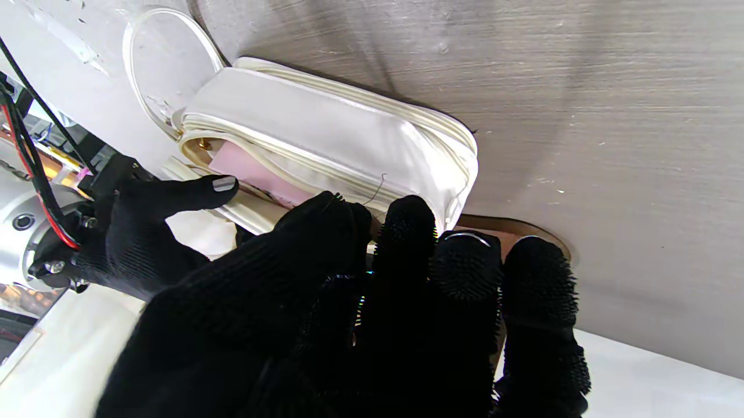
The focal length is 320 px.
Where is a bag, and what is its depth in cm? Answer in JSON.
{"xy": [321, 135], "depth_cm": 23.4}
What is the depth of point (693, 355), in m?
0.397
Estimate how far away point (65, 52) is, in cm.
45.0
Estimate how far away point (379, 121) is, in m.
0.231
